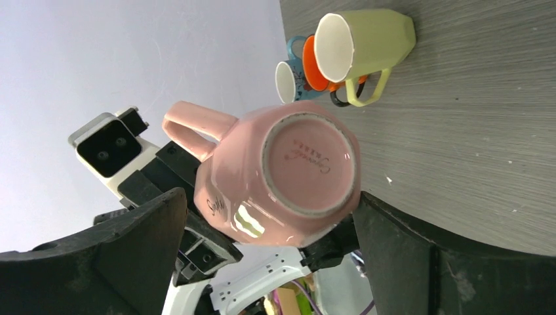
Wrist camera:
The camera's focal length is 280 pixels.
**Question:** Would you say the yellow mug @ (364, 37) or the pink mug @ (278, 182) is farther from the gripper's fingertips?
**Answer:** yellow mug

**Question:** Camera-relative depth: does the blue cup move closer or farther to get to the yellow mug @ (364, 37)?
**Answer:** closer

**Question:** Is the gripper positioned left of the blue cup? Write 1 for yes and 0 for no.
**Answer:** 1

